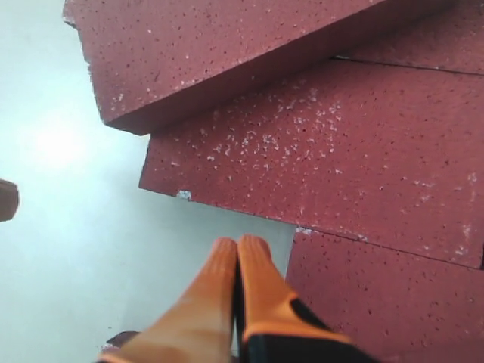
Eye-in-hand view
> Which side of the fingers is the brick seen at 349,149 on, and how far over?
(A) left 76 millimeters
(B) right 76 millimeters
B
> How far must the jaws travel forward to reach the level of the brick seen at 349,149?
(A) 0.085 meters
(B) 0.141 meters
B
